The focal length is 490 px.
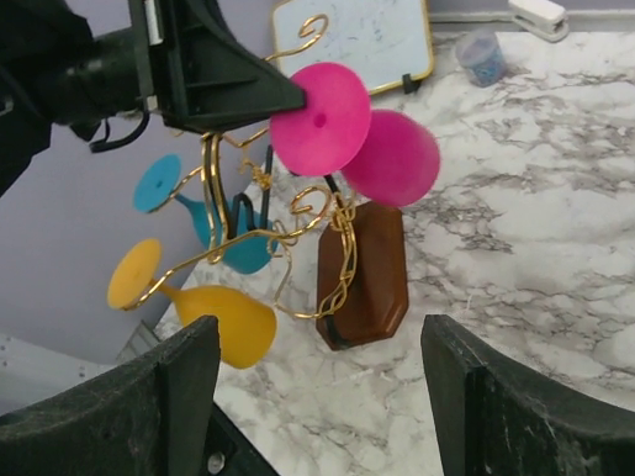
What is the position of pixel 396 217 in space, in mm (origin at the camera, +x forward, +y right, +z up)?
(669, 110, 28)

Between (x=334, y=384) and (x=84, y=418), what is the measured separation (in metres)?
0.562

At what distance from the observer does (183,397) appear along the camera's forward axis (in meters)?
0.110

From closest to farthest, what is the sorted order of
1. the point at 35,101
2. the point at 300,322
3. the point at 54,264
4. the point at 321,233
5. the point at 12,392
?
the point at 35,101, the point at 12,392, the point at 300,322, the point at 321,233, the point at 54,264

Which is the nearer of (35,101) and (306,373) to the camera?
(35,101)

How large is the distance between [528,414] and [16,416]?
0.260ft

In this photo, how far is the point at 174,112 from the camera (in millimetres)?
332

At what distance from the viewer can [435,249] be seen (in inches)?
24.17

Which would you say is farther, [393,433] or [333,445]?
[333,445]

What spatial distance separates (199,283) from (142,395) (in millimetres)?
834

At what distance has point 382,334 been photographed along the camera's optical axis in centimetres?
59.0

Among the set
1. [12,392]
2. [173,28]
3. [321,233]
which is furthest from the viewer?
[321,233]

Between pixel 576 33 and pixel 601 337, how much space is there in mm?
425

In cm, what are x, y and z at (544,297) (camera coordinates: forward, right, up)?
(50.0, 24.2, -6.3)

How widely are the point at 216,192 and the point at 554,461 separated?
420 mm

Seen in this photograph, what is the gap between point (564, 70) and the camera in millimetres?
625

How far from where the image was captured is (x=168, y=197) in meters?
0.521

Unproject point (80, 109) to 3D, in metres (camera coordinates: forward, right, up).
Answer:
(0.359, -0.169, 0.092)

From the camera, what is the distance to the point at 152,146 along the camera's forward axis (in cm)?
86.1

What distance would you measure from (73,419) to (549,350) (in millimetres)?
489

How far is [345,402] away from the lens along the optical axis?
587 mm

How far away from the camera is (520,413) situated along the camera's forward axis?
0.071 metres

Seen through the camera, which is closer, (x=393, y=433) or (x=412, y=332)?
(x=393, y=433)
